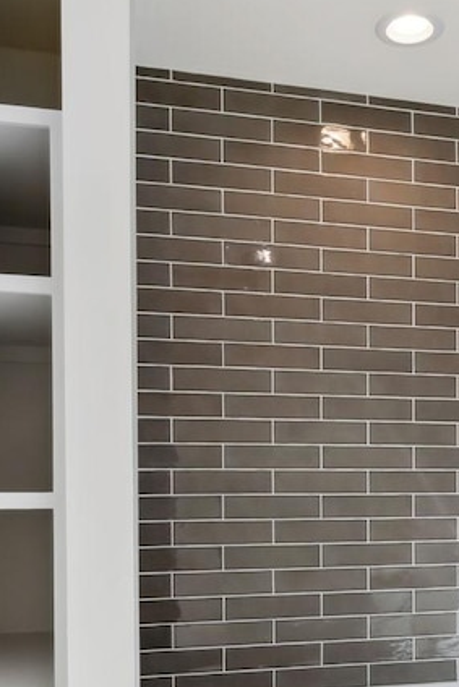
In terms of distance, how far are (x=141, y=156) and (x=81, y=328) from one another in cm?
123

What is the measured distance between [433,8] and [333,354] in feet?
3.38

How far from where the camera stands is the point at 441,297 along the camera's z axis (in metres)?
3.08

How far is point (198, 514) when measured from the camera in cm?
282

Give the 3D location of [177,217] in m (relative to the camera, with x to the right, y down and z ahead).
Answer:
(-0.15, -0.38, 2.96)

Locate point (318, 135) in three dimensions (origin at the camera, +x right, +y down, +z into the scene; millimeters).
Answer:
(300, -665, 3098)

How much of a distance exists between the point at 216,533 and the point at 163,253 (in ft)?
2.91

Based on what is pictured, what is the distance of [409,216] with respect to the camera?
3105 mm

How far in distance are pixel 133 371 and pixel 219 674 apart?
1.30 metres

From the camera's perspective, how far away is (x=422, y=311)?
306 cm

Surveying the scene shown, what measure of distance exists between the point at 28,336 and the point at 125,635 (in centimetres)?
109

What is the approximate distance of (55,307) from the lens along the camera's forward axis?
1.92m

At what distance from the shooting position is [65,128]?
192 centimetres

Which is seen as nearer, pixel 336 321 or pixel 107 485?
pixel 107 485

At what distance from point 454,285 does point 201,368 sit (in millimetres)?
923

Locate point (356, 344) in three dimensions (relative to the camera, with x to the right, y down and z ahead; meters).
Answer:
(0.42, 0.01, 3.00)

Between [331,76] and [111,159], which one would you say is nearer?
[111,159]

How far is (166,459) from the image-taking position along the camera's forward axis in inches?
111

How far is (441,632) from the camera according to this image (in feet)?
9.49

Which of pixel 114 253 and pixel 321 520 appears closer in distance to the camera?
pixel 114 253

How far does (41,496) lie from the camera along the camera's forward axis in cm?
188
